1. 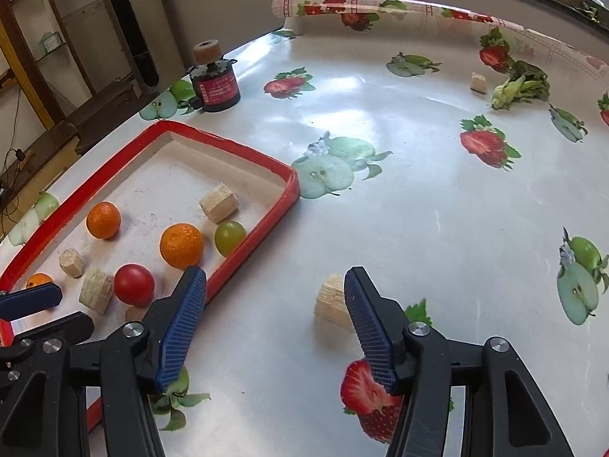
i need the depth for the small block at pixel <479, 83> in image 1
12.0 inches
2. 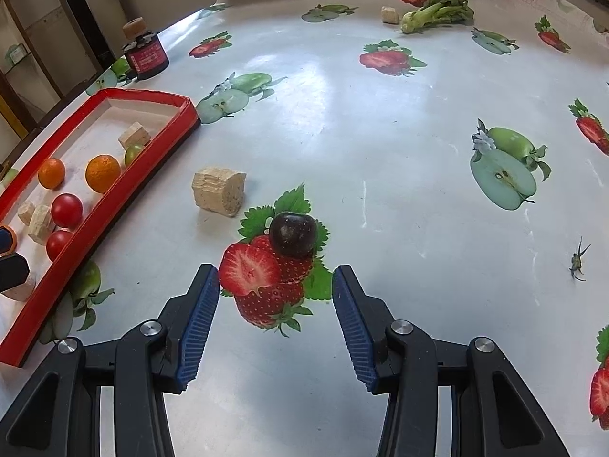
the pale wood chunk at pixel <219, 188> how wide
1.4 inches
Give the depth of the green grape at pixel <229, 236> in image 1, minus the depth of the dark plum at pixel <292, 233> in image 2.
2.0 inches
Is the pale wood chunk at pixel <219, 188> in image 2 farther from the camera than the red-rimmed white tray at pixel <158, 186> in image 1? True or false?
false
